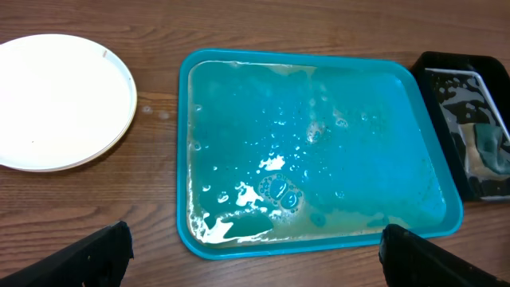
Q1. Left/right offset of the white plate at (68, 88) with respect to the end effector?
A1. left 9.9 inches

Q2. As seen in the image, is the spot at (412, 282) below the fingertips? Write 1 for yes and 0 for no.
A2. 1

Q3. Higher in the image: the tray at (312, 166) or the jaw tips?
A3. the tray at (312, 166)

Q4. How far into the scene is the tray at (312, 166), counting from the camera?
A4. roughly 14.7 inches

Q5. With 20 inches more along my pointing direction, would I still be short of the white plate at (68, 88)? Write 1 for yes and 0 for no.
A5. 0

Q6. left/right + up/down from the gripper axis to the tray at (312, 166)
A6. right 3.2 inches; down 4.8 inches

